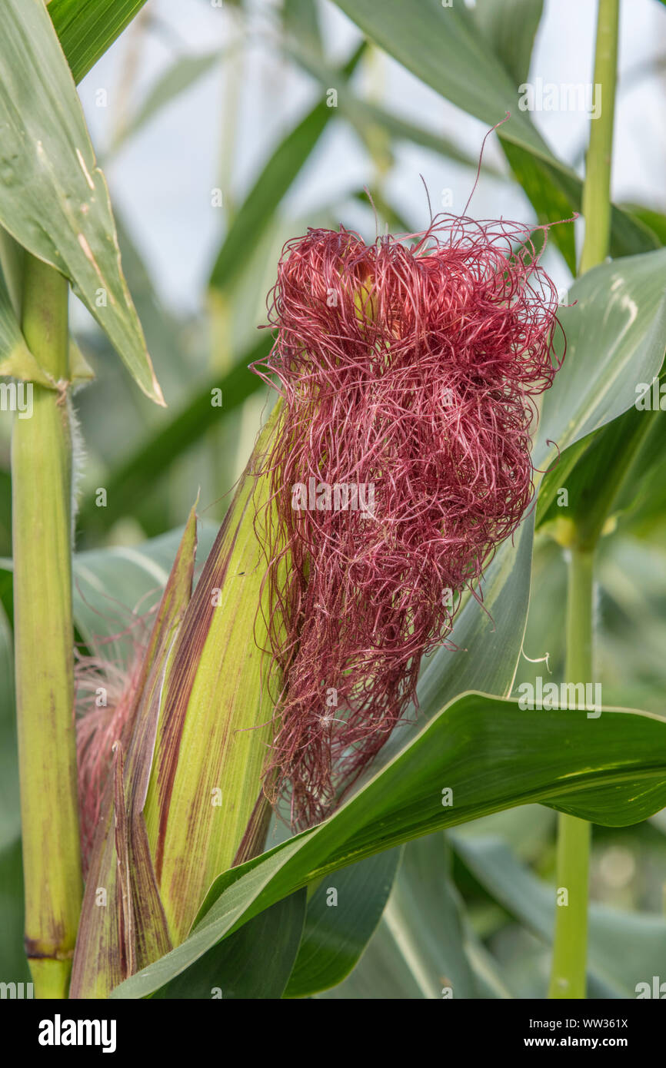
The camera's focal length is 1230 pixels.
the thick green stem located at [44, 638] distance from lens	40.5 cm
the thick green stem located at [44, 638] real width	1.8 cm
